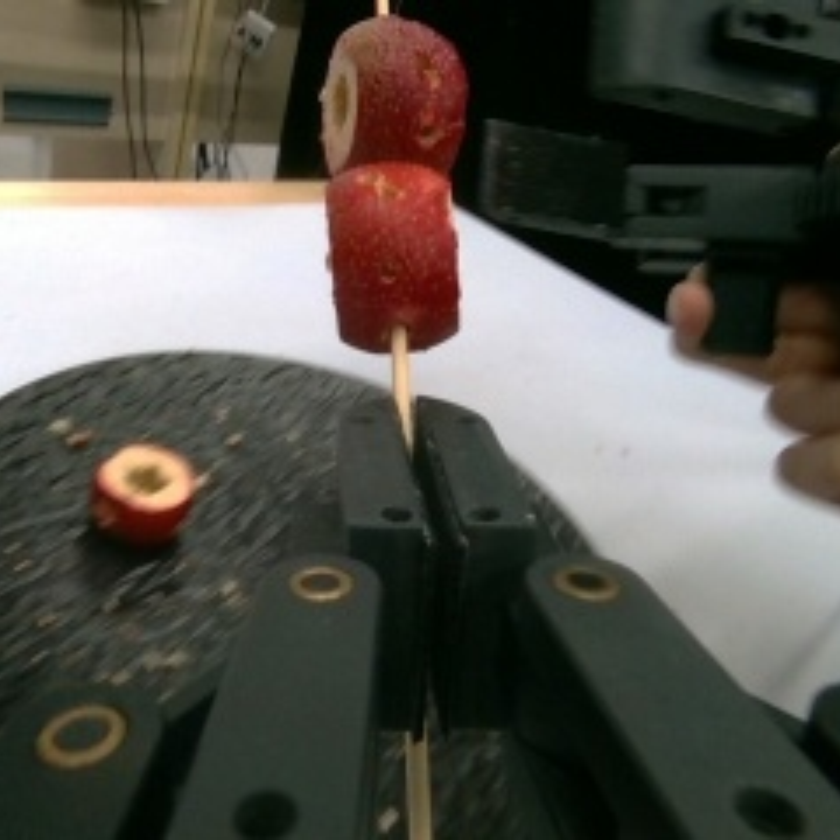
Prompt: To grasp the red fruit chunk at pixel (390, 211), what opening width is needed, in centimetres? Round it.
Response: About 2 cm, judging by the image.

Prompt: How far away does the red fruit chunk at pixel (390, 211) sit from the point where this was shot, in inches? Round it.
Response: Roughly 4 in.

